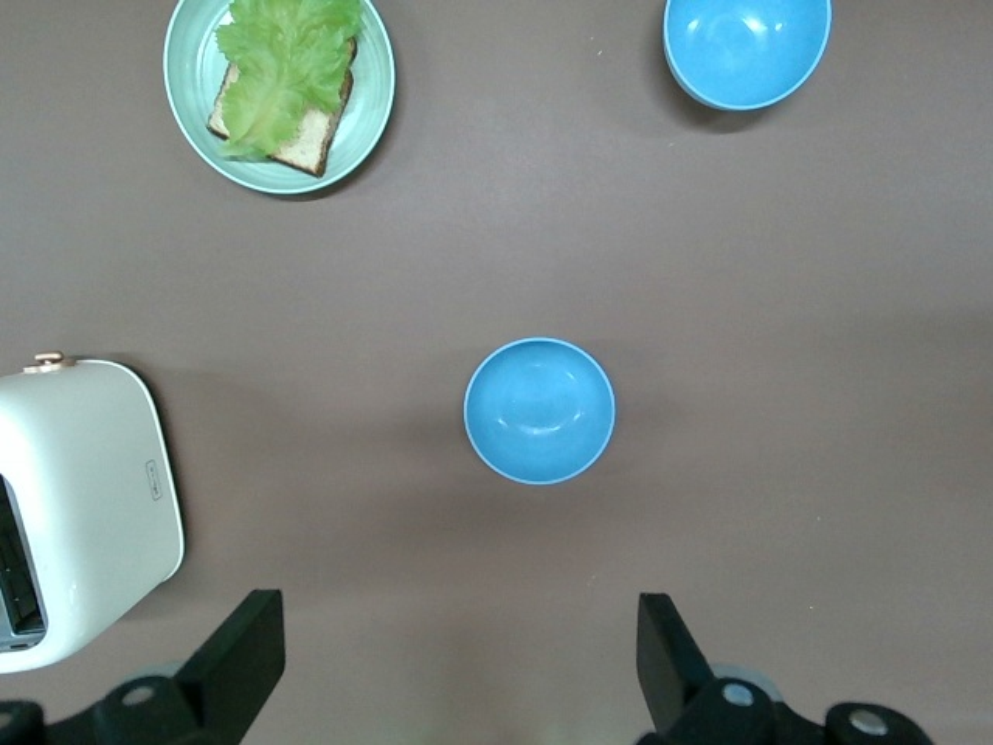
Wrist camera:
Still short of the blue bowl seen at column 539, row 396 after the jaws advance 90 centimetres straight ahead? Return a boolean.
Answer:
false
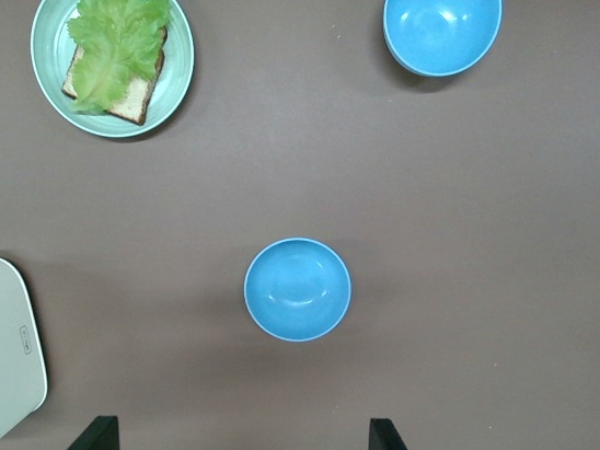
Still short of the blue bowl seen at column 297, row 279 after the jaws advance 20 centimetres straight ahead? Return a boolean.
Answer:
true
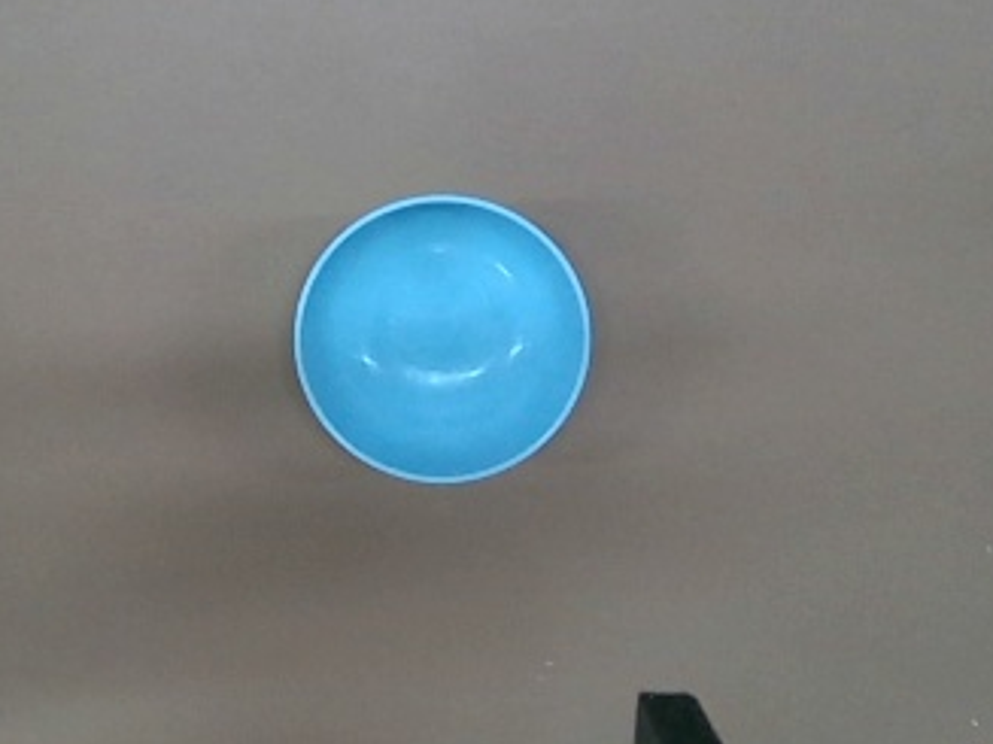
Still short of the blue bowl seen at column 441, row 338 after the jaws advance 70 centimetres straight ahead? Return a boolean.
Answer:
false
